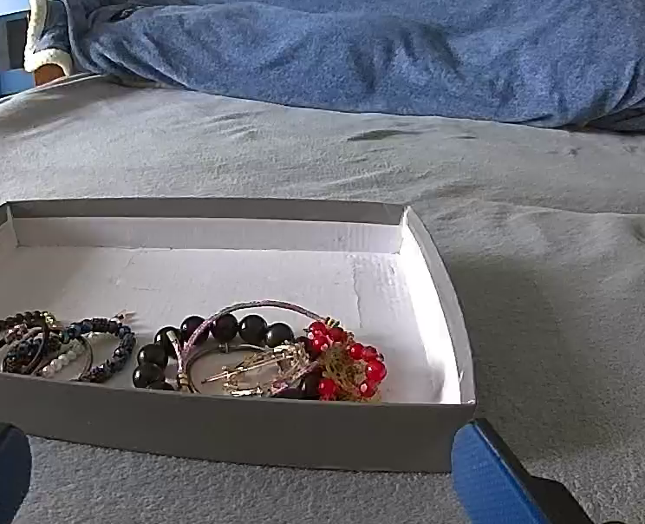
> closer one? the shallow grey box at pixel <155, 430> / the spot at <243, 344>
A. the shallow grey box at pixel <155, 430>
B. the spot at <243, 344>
A
